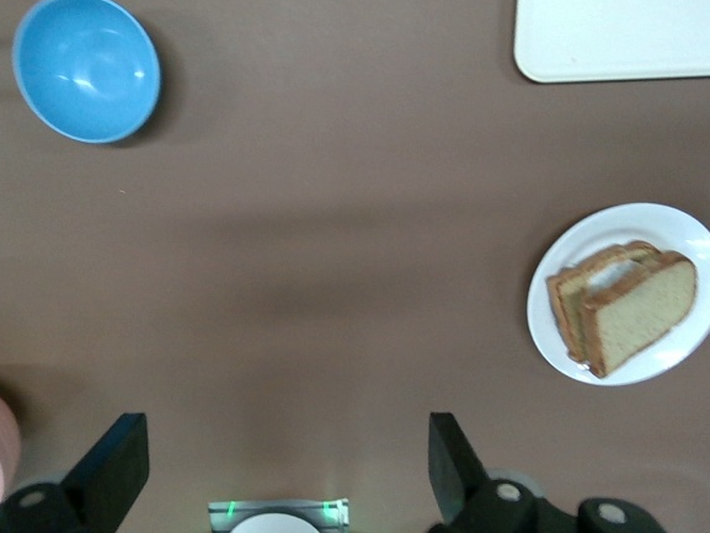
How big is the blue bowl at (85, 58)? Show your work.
Real span ≈ 13.4 cm
Edges: (38, 115), (134, 19)
Apparent span = √((134 − 38)² + (115 − 19)²) = 136 px
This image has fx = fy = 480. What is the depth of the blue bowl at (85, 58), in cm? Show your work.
Distance from the camera = focal length × real span / apparent span = 480 × 13.4 / 136 = 47.3 cm
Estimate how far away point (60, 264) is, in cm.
55.7
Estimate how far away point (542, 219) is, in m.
0.55
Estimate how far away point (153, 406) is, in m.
0.61
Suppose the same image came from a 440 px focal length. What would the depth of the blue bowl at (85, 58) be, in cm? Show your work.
Distance from the camera = focal length × real span / apparent span = 440 × 13.4 / 136 = 43.4 cm
